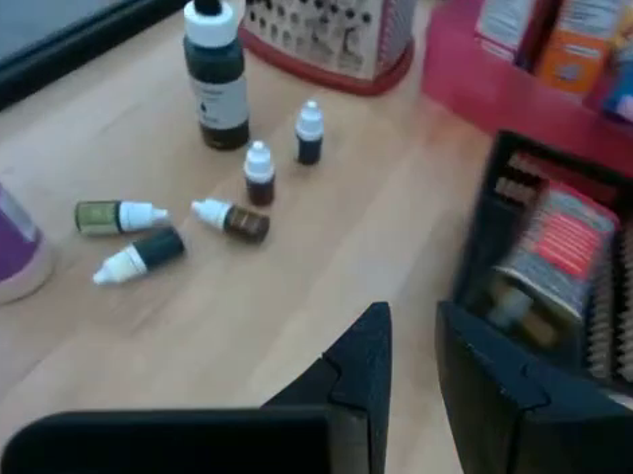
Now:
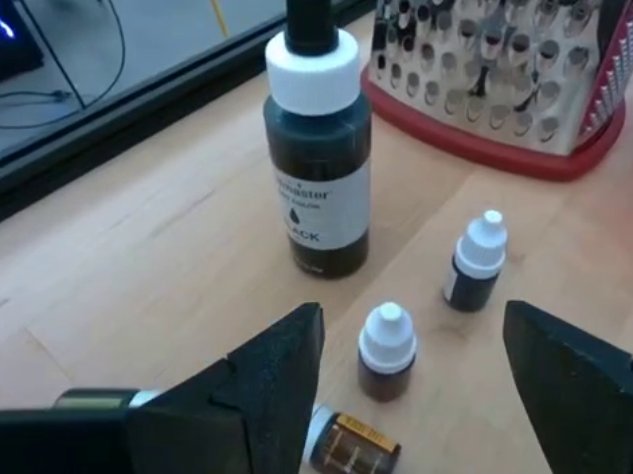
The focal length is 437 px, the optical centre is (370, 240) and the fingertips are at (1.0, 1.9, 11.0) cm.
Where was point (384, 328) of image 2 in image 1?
[255, 155]
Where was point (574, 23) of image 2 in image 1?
out of view
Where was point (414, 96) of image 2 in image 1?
[276, 40]
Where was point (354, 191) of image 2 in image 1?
[236, 92]
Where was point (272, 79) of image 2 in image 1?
[188, 27]
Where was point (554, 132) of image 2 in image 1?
[361, 65]
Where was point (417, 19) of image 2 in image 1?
out of view
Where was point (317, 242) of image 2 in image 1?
[218, 124]
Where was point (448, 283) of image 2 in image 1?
[295, 149]
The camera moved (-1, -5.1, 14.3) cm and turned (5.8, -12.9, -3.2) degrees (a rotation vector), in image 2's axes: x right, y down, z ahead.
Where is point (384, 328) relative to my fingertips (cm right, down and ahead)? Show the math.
In image 1: (255, 155)
Lens distortion: small
Without the rotation = (255, 155) rotated by (-5.8, 12.9, 3.2) degrees = (360, 199)
Disparity in y = 199 − 328 = -129 px
Pixels from centre = 199 − 240 = -41 px
Depth = (focal length × move down − pixels from centre × move ahead) ÷ disparity = (437 × (-5.1) − (-41) × 14.3) ÷ (-129) = (-2228.7 − (-586.3)) ÷ (-129) = -1642.4 ÷ (-129) = 12.7 cm
Right of the camera = (x − centre x) × depth ÷ focal length = (384 − 370) × 12.7 ÷ 437 = 0.4 cm
Down from the camera = (y − centre y) × depth ÷ focal length = (328 − 240) × 12.7 ÷ 437 = 2.6 cm
Offset = (right, down, depth) − fingertips = (0.4, 2.6, 12.7) − (1.0, 1.9, 11.0) = (-0.6, 0.7, 1.7) cm
If I closed now, would that point be between the fingertips? maybe
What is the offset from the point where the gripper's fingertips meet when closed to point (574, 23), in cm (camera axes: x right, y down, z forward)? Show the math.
In image 1: out of view, so can't triangulate
Depth ≈ 17.9 cm
Right of the camera ≈ 8.5 cm
Down from the camera ≈ -9.0 cm
Offset = (right, down, depth) − fingertips = (8.5, -9.0, 17.9) − (1.0, 1.9, 11.0) = (7.5, -10.9, 6.9) cm
If I closed now, would that point be between the fingertips? no
